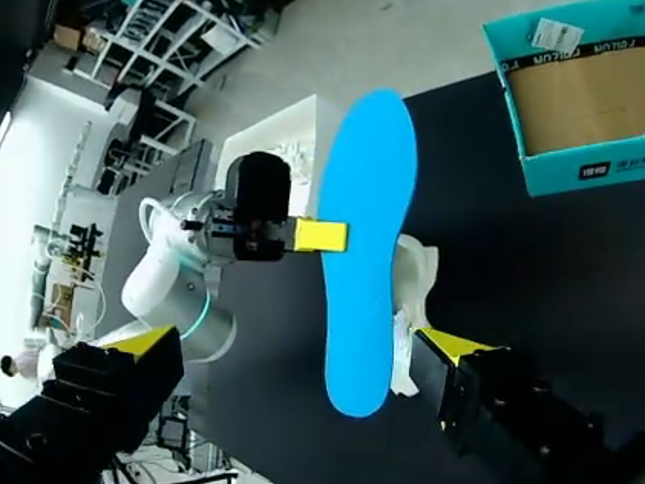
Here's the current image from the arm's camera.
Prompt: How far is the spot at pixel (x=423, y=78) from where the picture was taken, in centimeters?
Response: 159.4 cm

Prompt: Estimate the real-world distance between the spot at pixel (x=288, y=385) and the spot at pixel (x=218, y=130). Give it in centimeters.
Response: 289.6 cm

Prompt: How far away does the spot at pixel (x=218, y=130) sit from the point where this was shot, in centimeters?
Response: 302.5 cm

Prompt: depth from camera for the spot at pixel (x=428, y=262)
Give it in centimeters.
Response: 57.6 cm

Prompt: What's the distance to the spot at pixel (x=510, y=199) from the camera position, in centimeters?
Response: 51.3 cm

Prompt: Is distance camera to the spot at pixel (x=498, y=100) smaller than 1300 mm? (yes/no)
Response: Yes

